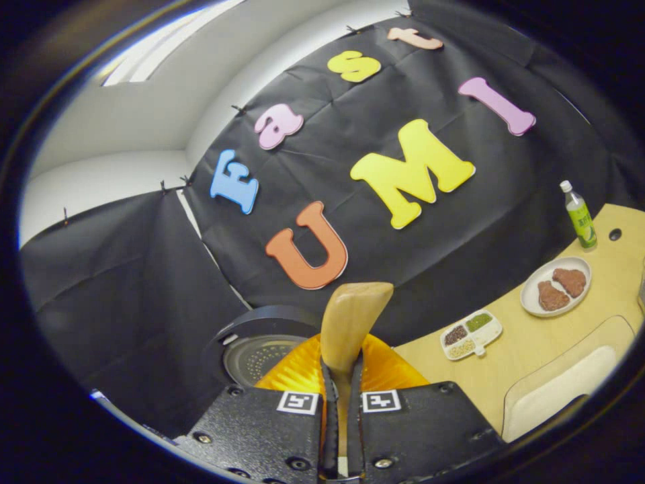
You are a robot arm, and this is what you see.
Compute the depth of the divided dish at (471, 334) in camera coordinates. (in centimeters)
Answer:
Its depth is about 42.9 centimeters.
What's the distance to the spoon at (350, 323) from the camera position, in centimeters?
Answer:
The spoon at (350, 323) sits about 9.5 centimeters away.
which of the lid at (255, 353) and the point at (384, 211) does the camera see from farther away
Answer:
It's the point at (384, 211).
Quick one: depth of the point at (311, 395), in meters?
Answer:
Maybe 0.062 meters.
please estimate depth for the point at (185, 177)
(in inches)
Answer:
I'd say 42.4 inches.
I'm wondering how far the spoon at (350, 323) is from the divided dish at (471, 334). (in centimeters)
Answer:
Around 56.1 centimeters.
